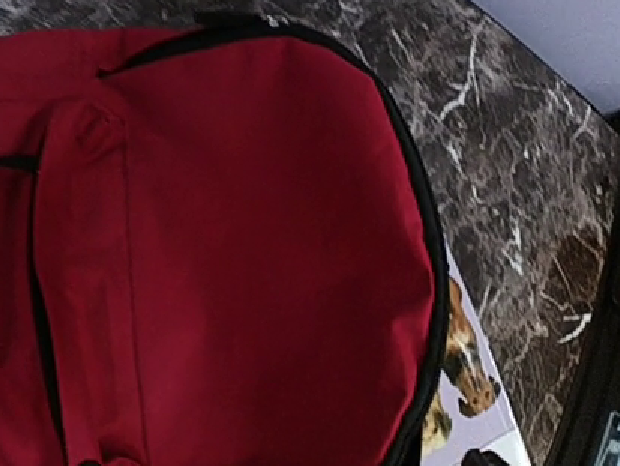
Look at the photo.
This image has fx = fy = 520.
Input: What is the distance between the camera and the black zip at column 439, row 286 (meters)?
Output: I'd estimate 0.218 meters.
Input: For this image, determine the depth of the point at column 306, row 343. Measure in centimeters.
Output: Around 25.6 centimeters.
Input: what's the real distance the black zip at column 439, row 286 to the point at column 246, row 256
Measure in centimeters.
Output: ~11.2 centimeters
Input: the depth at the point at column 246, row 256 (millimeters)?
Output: I'd say 283 millimeters.
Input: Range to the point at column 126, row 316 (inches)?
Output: Somewhere near 10.5 inches.
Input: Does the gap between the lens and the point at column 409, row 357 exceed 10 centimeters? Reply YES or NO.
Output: YES
